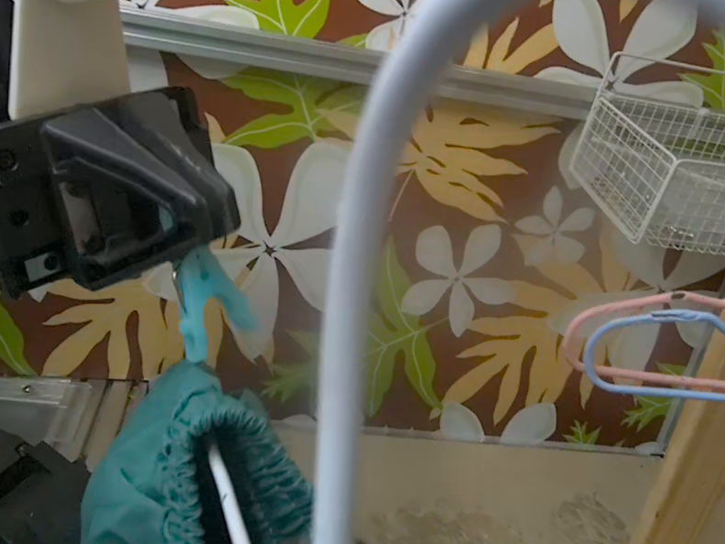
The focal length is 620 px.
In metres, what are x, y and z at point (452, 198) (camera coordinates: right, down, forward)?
(0.102, -0.082, 0.715)

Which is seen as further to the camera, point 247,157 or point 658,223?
point 247,157

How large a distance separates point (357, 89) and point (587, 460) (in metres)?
0.517

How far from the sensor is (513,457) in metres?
0.790

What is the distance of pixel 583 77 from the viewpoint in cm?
67.4

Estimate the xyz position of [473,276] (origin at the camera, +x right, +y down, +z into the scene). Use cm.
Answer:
(13.3, 0.1, 76.6)

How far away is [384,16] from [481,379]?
0.454m

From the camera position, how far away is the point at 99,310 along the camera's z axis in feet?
2.302

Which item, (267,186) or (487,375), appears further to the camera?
(487,375)

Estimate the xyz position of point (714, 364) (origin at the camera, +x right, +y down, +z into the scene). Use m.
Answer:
(0.245, 0.058, 0.458)

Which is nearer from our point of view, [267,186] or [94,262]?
[94,262]

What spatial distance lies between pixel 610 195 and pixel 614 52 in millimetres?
157

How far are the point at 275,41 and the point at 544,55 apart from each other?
0.945ft

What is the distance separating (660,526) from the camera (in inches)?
20.20

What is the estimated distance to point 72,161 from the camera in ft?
0.714

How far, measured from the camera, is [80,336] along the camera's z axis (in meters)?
0.711

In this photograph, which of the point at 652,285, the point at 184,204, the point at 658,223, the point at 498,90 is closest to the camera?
the point at 184,204

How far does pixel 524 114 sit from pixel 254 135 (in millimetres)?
297

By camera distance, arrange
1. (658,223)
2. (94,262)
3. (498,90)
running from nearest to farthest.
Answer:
(94,262) < (658,223) < (498,90)

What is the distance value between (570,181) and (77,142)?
622mm

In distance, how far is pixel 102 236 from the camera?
23.5 centimetres

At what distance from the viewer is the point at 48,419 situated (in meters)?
0.673

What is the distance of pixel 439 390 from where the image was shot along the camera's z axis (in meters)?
0.834
